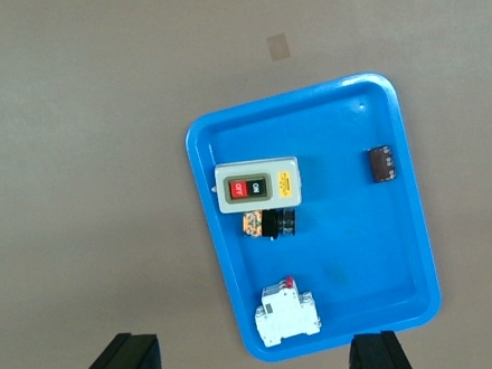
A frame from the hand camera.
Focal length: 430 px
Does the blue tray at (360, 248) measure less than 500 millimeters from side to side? yes
